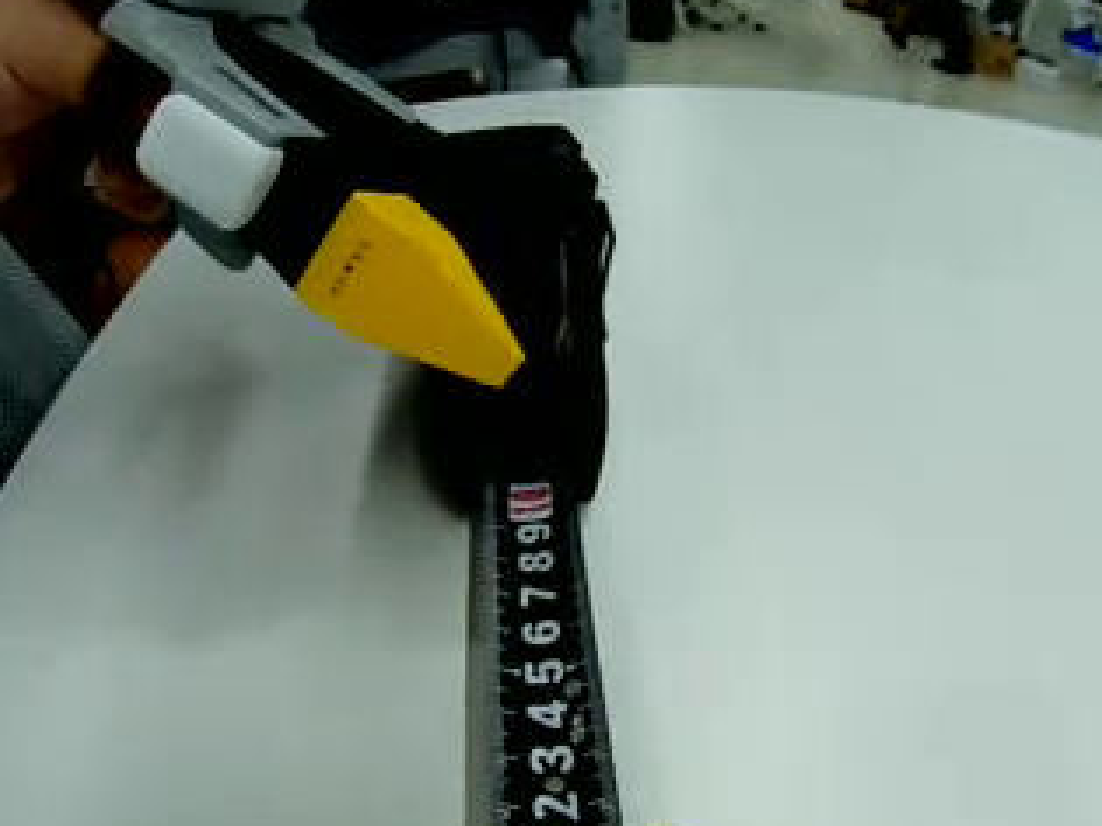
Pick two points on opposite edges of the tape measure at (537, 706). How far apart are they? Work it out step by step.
True size ≈ 2.4 cm
Endpoints: (475, 716), (603, 697)
Size in the image = √((603 - 475)² + (716 - 697)²) = 129 px
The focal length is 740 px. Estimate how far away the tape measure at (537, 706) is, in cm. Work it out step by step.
Depth = focal length · true size / size in the image = 740 · 2.4 / 129 = 13.8 cm
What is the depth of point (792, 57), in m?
2.747
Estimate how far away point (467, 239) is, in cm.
17.0
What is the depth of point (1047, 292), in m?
0.276
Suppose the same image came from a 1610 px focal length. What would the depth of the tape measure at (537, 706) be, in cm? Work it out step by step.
Depth = focal length · true size / size in the image = 1610 · 2.4 / 129 = 30.0 cm
